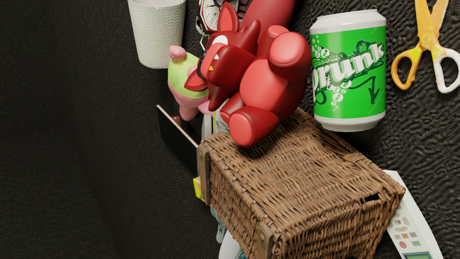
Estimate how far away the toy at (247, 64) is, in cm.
47.1
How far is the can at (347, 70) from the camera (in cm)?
41.8
